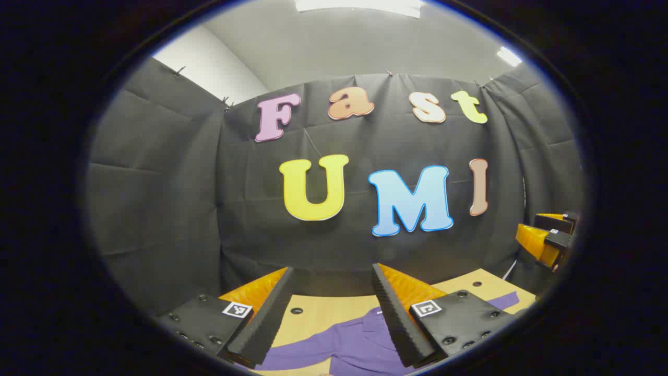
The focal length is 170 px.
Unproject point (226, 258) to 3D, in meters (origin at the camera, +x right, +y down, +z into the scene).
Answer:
(-0.728, 0.507, 0.871)

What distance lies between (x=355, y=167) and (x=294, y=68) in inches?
119.32

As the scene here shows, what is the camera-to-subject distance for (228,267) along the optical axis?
0.859 m

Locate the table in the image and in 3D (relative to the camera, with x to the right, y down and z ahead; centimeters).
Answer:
(329, 310), at (-2.5, 64.7, 61.2)

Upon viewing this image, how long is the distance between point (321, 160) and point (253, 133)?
1.812 feet

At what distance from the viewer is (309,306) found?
650mm

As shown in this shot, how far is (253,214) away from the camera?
0.869 meters

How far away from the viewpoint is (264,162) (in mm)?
899

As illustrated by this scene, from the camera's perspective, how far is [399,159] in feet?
2.383

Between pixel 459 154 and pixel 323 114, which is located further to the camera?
pixel 323 114

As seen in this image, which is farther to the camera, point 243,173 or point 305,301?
point 243,173

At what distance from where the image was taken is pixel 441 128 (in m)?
0.698

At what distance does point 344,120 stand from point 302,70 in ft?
8.860

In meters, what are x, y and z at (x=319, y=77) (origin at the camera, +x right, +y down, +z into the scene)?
(-0.278, -2.499, 2.478)

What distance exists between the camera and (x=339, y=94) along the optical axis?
0.860m

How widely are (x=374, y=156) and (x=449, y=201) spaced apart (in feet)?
1.419

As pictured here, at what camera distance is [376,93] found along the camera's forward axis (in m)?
0.805
